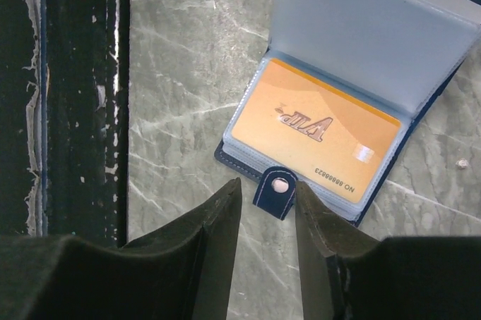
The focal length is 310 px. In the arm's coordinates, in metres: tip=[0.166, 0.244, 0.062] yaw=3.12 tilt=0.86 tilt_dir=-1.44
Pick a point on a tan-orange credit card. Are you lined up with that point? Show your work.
Tan-orange credit card: at (323, 133)
Going straight down, the gripper lands at: (274, 182)
Error right in the picture ≈ 0.026 m
Error up in the picture ≈ 0.027 m
Picture right, in the arm's axes = (cos(yaw), sin(yaw)) = (cos(3.12), sin(3.12)) = (-1.000, 0.022)
Picture up, in the arm's axes = (-sin(yaw), cos(yaw)) = (-0.022, -1.000)
Move = error right × picture right + error up × picture up = 0.026 × (-1.000, 0.022) + 0.027 × (-0.022, -1.000) = (-0.027, -0.026) m
Target = tip + move = (0.166, 0.244) + (-0.027, -0.026) = (0.139, 0.218) m
Length of the move = √((-0.027)² + (-0.026)²) = 0.037 m
Lined up (within 0.02 m)? 0.037 ≥ 0.02, so no
